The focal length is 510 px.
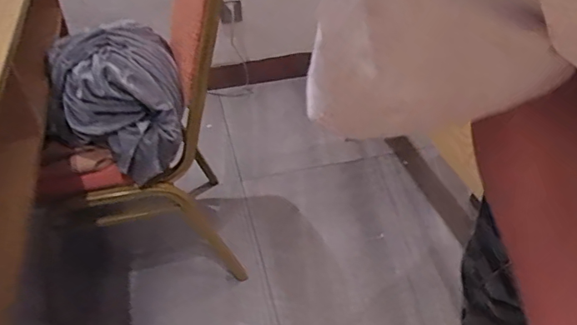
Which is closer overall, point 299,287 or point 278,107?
point 299,287

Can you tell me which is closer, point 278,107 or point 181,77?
point 181,77

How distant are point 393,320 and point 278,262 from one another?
13.32 inches

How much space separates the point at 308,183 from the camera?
5.025ft

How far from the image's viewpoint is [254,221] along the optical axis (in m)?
1.514

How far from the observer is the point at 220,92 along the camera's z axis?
6.429 ft

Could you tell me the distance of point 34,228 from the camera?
3.401 feet

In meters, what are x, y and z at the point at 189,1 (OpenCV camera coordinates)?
(-0.217, -0.355, 1.129)

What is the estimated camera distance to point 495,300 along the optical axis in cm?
49.3

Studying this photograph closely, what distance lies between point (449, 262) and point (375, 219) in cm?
23.7

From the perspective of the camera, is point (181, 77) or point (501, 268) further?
point (181, 77)

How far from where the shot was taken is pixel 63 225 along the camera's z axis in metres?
1.097

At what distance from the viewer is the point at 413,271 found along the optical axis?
4.629 feet

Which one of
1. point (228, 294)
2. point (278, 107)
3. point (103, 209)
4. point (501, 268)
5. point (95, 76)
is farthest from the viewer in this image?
point (278, 107)

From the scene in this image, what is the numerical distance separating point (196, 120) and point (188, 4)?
0.267m

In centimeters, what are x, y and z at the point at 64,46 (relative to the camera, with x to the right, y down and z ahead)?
(-45.1, -23.4, 103.4)

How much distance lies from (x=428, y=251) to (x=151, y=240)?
0.795 m

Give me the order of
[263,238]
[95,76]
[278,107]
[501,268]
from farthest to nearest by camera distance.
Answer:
[278,107], [263,238], [95,76], [501,268]

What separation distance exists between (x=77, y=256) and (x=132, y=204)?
13.16 inches

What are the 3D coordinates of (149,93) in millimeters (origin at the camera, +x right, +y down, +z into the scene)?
(-275, -136, 1018)

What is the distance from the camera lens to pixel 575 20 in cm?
18.8

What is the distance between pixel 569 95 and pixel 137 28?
1.013 metres

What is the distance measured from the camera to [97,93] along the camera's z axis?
1019mm
